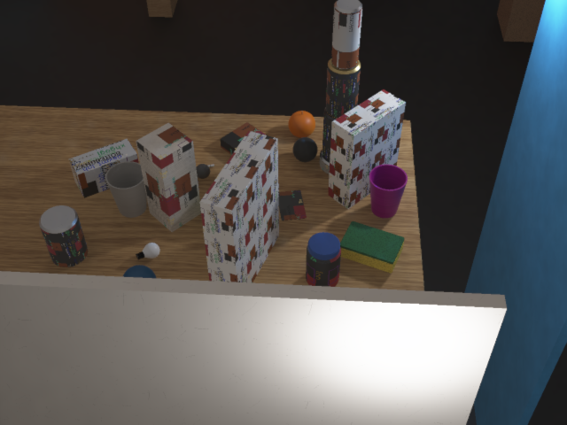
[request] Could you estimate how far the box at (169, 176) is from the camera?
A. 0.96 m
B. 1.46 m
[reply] B. 1.46 m
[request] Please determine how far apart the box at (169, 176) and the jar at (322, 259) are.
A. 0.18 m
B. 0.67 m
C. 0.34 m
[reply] C. 0.34 m
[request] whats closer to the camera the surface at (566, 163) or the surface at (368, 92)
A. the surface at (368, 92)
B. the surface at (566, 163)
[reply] B. the surface at (566, 163)
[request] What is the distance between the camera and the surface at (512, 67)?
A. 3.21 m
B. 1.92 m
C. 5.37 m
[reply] A. 3.21 m
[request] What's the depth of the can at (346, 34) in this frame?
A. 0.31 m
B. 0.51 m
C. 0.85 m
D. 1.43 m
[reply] D. 1.43 m
